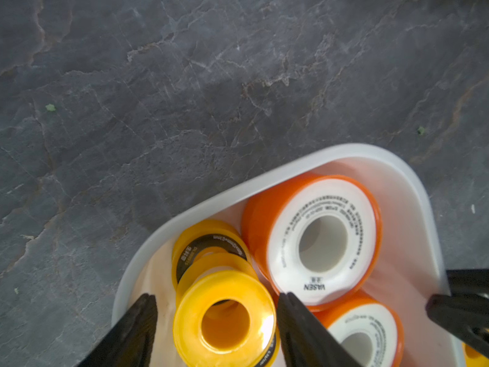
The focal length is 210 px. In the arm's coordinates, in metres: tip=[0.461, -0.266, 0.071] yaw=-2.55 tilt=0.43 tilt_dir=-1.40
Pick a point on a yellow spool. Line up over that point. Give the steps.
Yellow spool: pixel (231, 338)
Where the gripper would land: (201, 250)
Gap right in the picture ≈ 0.005 m
Gap up in the picture ≈ -0.012 m
Picture right, in the arm's axes = (cos(yaw), sin(yaw)) = (cos(-2.55), sin(-2.55)) = (-0.830, -0.558)
Picture up, in the arm's axes = (-sin(yaw), cos(yaw)) = (0.558, -0.830)
Move = gap right * picture right + gap up * picture up = 0.005 * (-0.830, -0.558) + (-0.012) * (0.558, -0.830) = (-0.011, 0.007) m
New position = tip + move = (0.461, -0.266) + (-0.011, 0.007) = (0.450, -0.259) m
Length of the move = sqrt((-0.011)^2 + 0.007^2) = 0.013 m
Lined up to begin with (within 0.02 m)? 0.013 < 0.02, so yes
